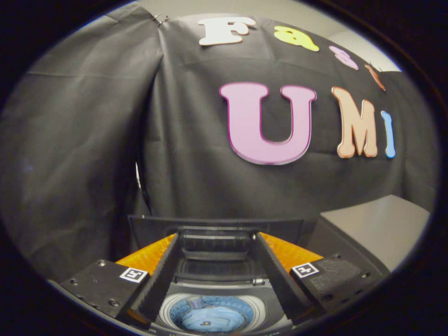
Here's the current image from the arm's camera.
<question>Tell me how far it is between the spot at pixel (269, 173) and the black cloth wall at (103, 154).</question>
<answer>I get 46.5 cm.</answer>
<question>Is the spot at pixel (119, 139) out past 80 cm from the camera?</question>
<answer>No</answer>
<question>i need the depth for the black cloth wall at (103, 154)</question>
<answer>Around 26.9 cm.</answer>
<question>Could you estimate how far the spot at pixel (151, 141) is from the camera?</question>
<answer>It's 42.8 cm away.</answer>
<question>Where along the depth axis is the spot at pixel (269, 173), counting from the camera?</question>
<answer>Roughly 46.3 cm from the viewpoint.</answer>
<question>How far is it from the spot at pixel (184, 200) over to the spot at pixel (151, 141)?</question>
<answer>About 24.0 cm.</answer>
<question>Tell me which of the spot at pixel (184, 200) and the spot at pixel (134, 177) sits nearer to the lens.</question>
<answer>Closer: the spot at pixel (134, 177)</answer>
